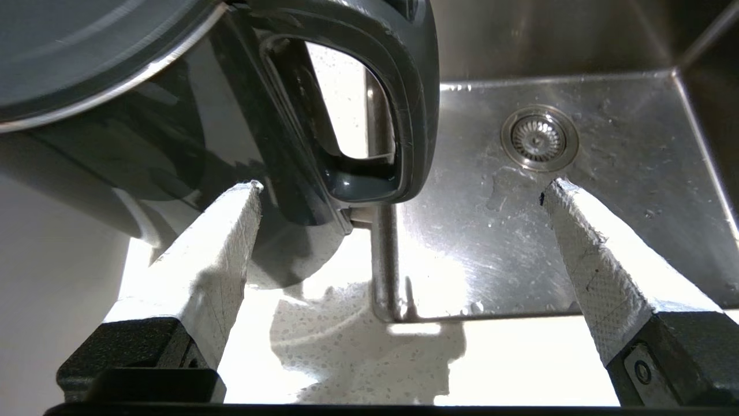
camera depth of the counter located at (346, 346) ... 0.275 meters
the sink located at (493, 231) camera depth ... 0.529 meters
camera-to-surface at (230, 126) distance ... 0.127 meters
